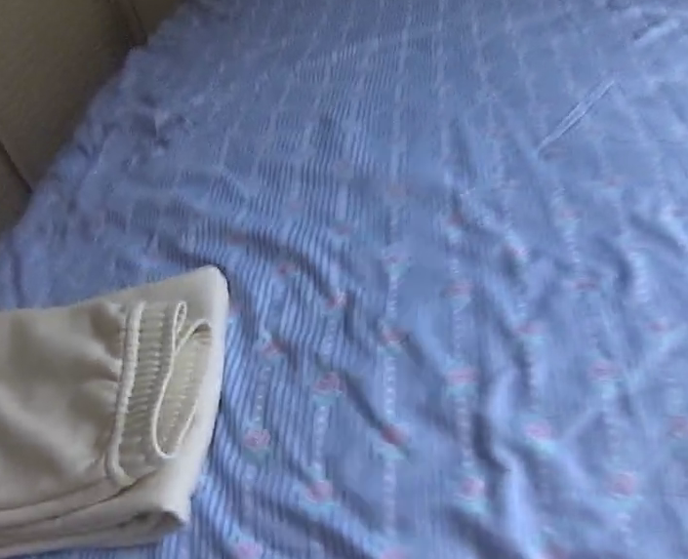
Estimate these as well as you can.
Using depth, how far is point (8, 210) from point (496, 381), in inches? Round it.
Somewhere around 60 in.
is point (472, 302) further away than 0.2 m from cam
yep
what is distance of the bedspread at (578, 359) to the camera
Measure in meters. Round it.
I'd say 0.42 m.
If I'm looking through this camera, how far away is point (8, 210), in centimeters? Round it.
About 150 cm.
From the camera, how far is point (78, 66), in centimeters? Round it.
I'd estimate 183 cm.
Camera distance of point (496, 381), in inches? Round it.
Point (496, 381) sits about 17 in away.
